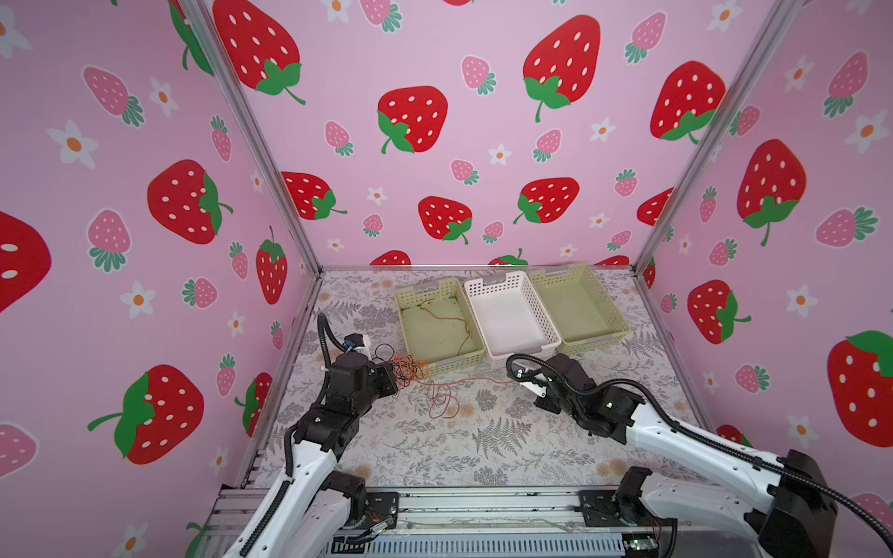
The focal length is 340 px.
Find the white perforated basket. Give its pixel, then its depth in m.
(510, 321), 1.081 m
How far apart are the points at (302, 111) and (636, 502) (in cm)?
115.0
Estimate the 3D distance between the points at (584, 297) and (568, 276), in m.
0.089
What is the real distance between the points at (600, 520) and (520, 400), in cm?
31.1
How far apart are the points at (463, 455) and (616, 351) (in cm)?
54.4
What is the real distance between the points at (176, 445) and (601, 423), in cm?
79.0
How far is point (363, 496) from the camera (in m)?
0.678
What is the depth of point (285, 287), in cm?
107.7
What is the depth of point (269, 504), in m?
0.454
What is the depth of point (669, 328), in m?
1.121
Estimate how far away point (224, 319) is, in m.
0.816
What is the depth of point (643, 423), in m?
0.528
